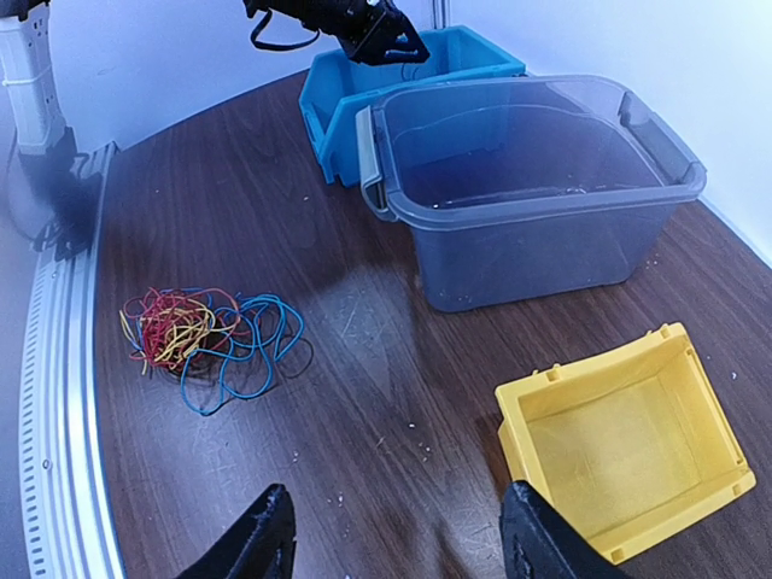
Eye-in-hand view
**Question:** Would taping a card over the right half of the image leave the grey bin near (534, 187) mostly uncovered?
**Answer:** no

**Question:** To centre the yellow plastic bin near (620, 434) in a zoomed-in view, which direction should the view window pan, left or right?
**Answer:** right

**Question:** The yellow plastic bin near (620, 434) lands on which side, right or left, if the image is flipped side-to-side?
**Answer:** left

